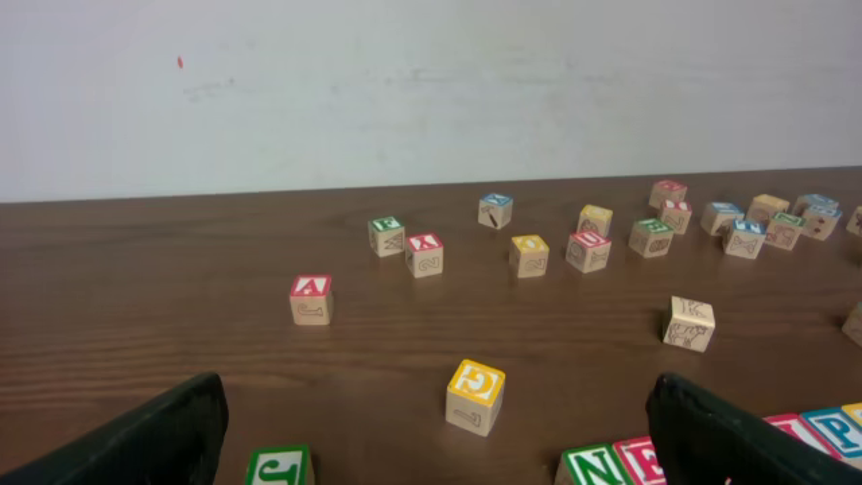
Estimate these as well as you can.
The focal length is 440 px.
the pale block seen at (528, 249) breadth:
3.6 centimeters
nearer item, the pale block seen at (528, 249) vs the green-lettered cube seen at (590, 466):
the green-lettered cube
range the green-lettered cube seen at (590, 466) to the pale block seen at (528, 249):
22.0 centimeters
